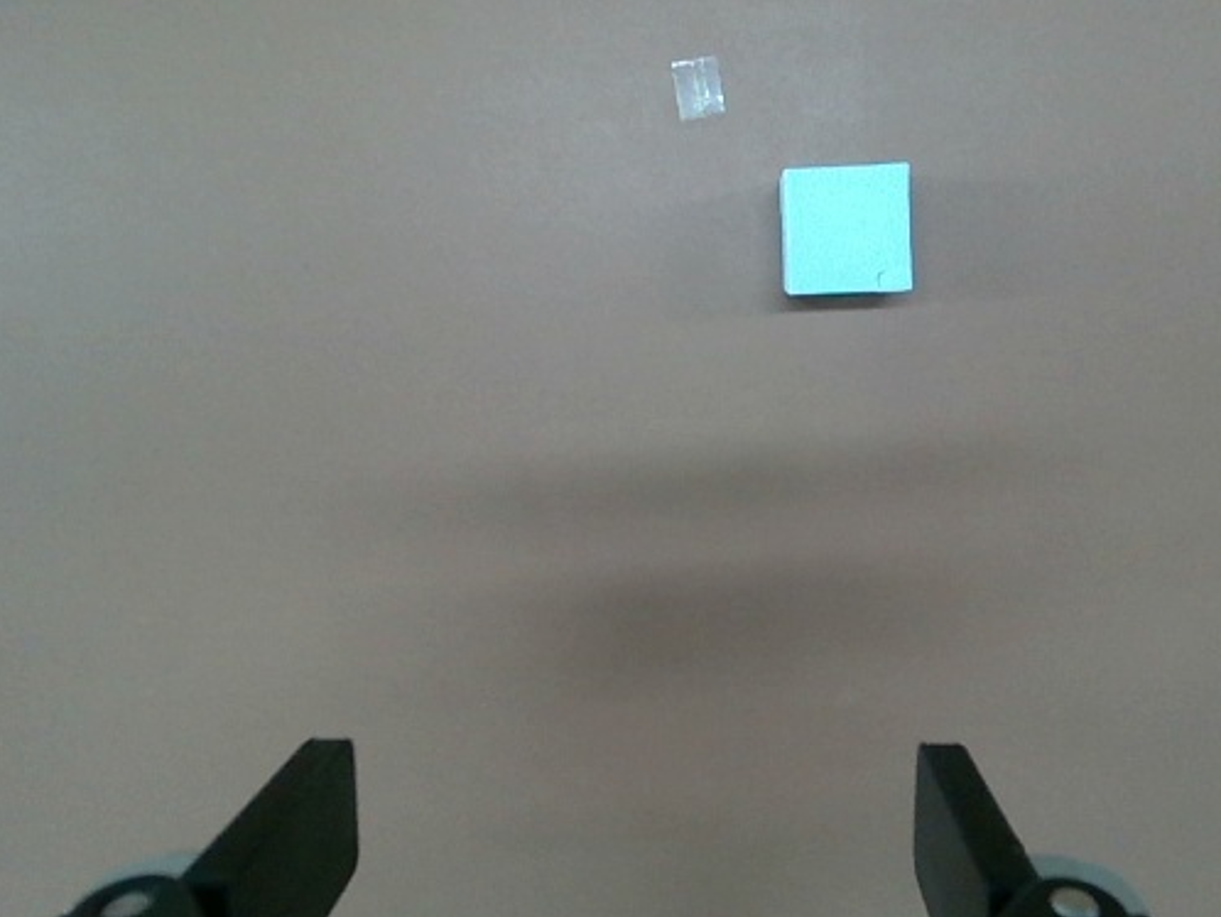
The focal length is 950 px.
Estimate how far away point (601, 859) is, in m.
0.570
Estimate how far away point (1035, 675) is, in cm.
54.2
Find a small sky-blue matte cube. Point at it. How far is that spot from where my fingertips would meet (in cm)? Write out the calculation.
Where the fingertips would meet: pixel (639, 762), depth: about 16.4 cm
Small sky-blue matte cube: pixel (847, 214), depth: about 45.5 cm
Ahead = object depth - fingertip depth = 45.5 - 16.4 = 29.1 cm
Right of the fingertips: about 8.1 cm
Down from the fingertips: about -15.2 cm
Straight-line distance = sqrt(ahead^2 + right^2 + down^2) = sqrt(29.1^2 + 8.1^2 + (-15.2)^2) = 33.8 cm
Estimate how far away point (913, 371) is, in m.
0.519
